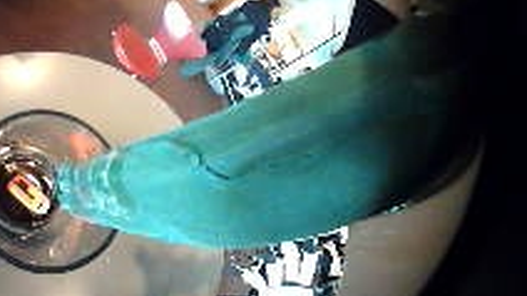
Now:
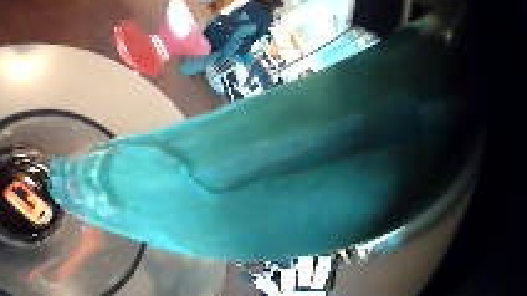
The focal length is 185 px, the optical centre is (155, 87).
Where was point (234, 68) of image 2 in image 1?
[234, 68]
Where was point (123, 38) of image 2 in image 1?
[120, 42]
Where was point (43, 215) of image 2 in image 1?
[41, 205]
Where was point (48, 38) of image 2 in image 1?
[48, 44]
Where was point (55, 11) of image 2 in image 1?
[55, 17]
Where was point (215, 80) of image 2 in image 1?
[214, 81]
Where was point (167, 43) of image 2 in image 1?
[165, 46]
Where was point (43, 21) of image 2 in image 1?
[43, 27]
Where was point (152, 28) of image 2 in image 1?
[150, 31]
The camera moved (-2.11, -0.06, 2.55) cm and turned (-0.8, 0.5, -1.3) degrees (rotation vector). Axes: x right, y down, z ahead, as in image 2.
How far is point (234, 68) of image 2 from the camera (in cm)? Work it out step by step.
In image 1: (234, 68)
Lens distortion: small
With the camera's turn undone = (234, 68) rotated by (0.8, -0.5, 1.3) degrees = (233, 67)
Parallax in x = 233 - 234 = -1 px, too small to triangulate
Depth by eye ~ 301.6 cm
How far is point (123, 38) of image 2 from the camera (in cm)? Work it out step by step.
In image 1: (120, 42)
Lens distortion: small
With the camera's turn undone = (120, 42) rotated by (0.8, -0.5, 1.3) degrees = (119, 38)
Parallax in x = 119 - 123 = -4 px, too small to triangulate
Depth by eye ~ 117.2 cm
